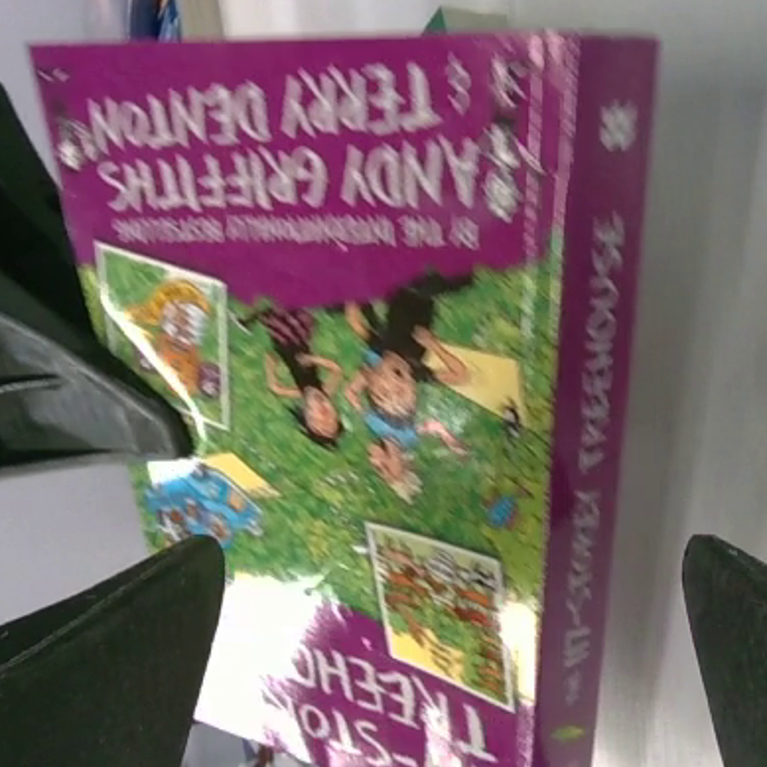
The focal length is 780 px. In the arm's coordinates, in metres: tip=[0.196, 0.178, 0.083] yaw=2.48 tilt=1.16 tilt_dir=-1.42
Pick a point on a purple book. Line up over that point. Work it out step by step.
Purple book: pixel (359, 249)
Spot straight below the gripper: (500, 539)
Offset right in the picture ≈ -0.018 m
Offset up in the picture ≈ 0.057 m
Picture right, in the arm's axes = (cos(yaw), sin(yaw)) = (cos(2.48), sin(2.48)) = (-0.789, 0.614)
Picture up, in the arm's axes = (-sin(yaw), cos(yaw)) = (-0.614, -0.789)
Move = offset right × picture right + offset up × picture up = -0.018 × (-0.789, 0.614) + 0.057 × (-0.614, -0.789) = (-0.021, -0.056) m
New position = tip + move = (0.196, 0.178) + (-0.021, -0.056) = (0.175, 0.122) m
Distance to move = √((-0.021)² + (-0.056)²) = 0.060 m
Lined up already (within 0.02 m)? 0.060 ≥ 0.02, so no
